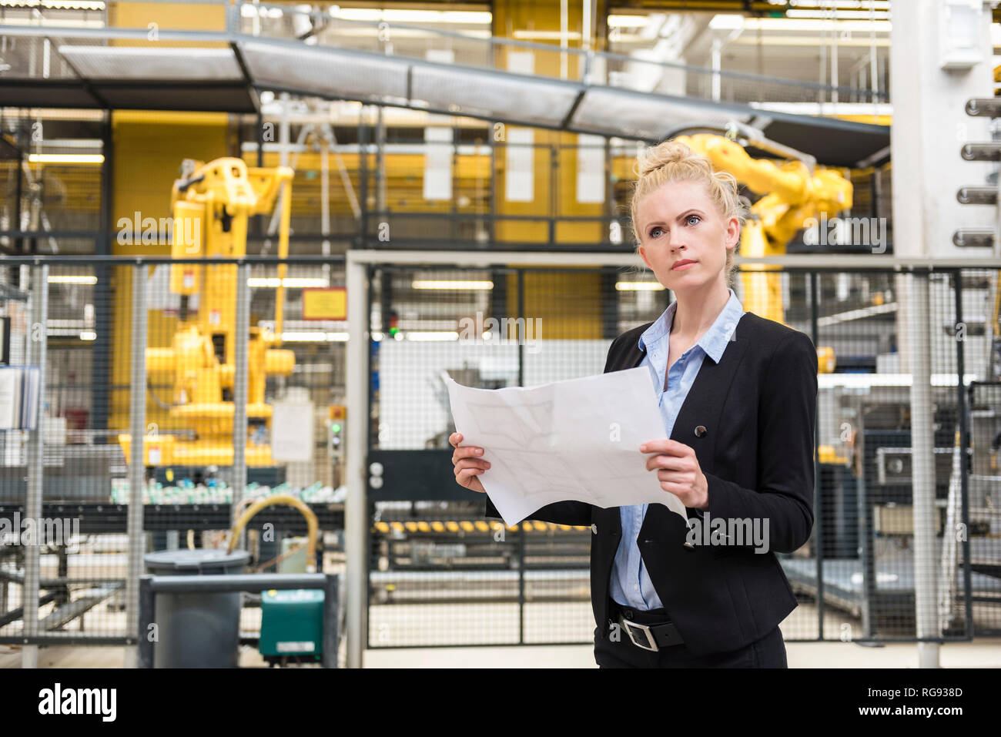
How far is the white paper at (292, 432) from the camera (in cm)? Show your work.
Opposite edges: (292, 403), (292, 461)
Physical size ≈ 33.8 cm
Apparent size = 461 − 403 = 58 px
Focal length ≈ 820 px
Distance from the camera = focal length × physical size ÷ apparent size = 820 × 33.8 ÷ 58 = 477.9 cm
